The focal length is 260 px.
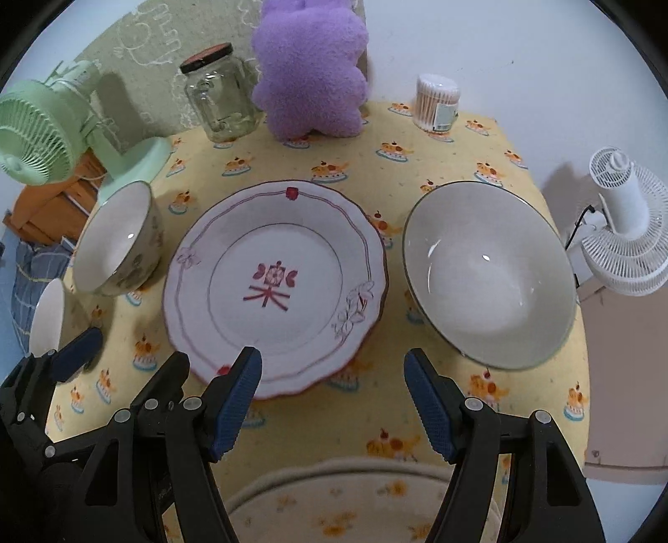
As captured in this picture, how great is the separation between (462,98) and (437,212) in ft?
1.029

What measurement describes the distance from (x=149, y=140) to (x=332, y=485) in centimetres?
54.1

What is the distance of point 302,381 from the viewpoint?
0.148 meters

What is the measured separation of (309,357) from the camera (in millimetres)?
163

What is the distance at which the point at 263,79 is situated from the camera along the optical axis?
0.225 meters

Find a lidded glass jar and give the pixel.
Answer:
(221, 98)

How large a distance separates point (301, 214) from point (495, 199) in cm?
15.6

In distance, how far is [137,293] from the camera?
0.726ft

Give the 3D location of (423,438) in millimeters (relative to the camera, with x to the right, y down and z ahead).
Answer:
(65, 109, 152)

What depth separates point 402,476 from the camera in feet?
0.368

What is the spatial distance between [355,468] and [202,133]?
0.466 m

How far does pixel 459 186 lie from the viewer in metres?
0.149

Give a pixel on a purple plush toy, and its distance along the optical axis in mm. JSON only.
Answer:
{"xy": [311, 71], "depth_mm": 199}

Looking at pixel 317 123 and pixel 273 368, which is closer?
pixel 273 368

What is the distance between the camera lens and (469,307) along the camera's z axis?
185mm

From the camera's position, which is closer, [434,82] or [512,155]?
[434,82]

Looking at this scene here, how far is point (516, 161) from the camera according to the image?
24.8 centimetres

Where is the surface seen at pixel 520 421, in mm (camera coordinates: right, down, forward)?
(67, 48, 64)

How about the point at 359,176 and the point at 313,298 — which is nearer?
the point at 313,298
